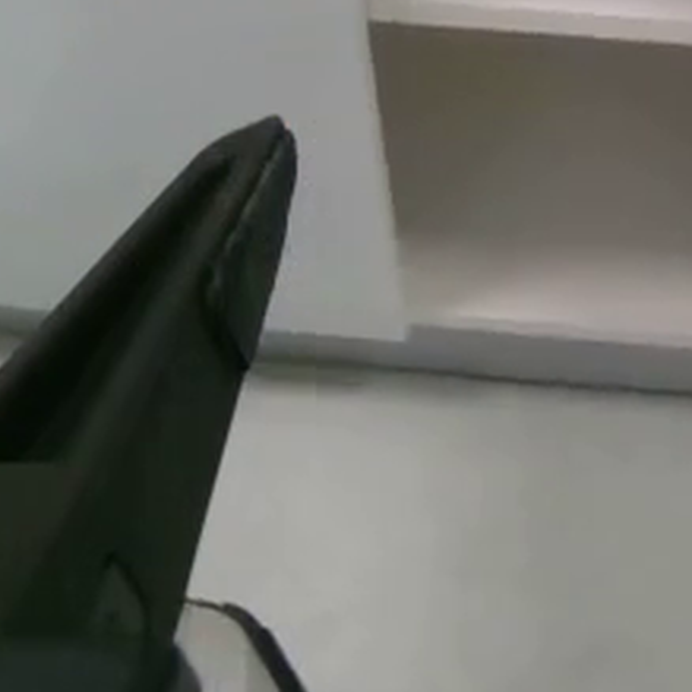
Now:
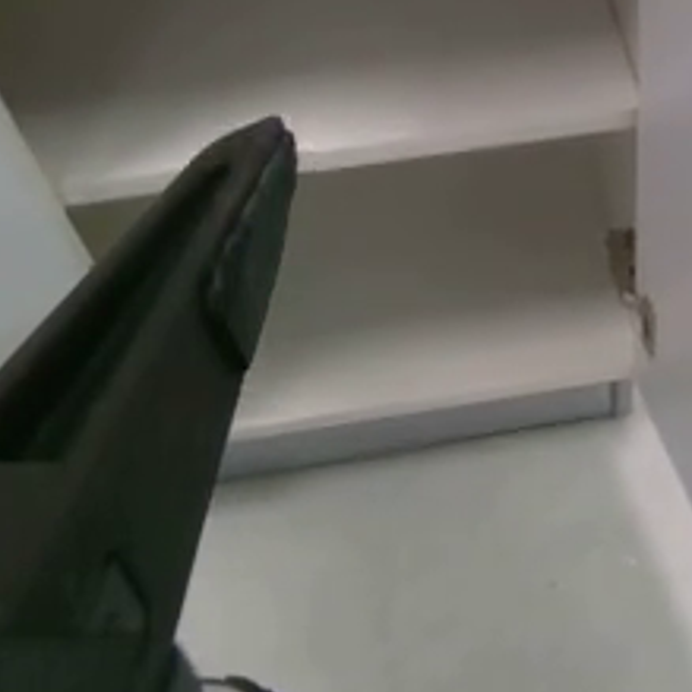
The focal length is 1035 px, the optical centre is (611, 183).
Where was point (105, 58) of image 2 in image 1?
out of view
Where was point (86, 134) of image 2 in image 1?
out of view
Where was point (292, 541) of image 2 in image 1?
[473, 453]
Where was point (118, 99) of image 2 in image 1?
out of view
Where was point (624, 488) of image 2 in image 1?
out of view
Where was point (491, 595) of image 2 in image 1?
[671, 561]
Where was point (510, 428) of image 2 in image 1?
out of view
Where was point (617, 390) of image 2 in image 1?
out of view
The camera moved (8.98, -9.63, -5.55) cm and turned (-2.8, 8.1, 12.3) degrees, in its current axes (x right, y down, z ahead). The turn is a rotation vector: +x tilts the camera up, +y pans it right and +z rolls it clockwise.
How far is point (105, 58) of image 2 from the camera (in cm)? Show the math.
Match in image 1: out of view, so can't triangulate
Depth by eye: about 70.2 cm
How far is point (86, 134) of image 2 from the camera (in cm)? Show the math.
Match in image 1: out of view, so can't triangulate
Depth by eye: about 65.4 cm
